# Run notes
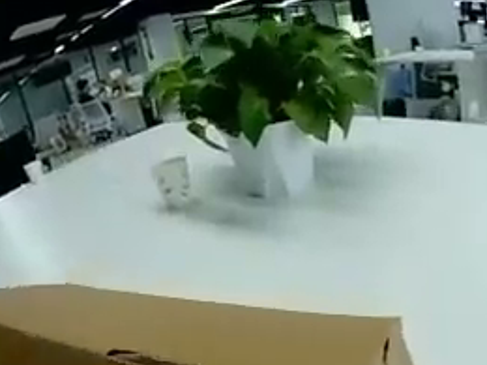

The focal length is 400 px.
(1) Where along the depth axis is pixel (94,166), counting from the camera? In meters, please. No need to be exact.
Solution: 1.3
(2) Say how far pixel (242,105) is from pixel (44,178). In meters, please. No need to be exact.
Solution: 1.2
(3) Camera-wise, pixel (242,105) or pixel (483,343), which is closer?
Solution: pixel (483,343)
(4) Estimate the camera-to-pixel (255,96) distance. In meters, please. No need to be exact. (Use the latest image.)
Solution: 0.5
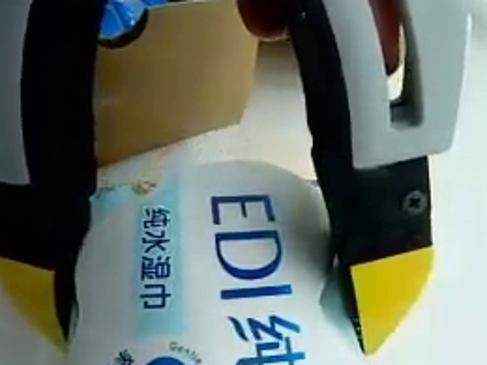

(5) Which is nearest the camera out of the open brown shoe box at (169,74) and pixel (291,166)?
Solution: open brown shoe box at (169,74)
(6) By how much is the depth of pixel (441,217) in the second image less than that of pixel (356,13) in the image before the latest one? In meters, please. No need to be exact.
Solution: 5.2
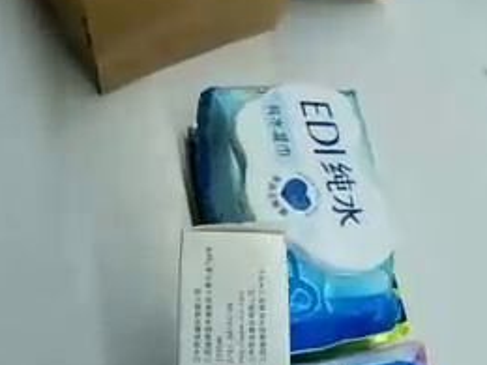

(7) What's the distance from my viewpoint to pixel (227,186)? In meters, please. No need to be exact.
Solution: 0.2
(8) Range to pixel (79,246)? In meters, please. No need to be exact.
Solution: 0.2
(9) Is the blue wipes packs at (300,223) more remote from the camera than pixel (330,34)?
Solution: Nope.
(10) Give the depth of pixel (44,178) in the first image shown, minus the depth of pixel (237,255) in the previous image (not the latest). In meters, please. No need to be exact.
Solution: 1.3
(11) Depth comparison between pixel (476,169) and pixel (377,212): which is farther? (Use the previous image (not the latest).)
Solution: pixel (476,169)
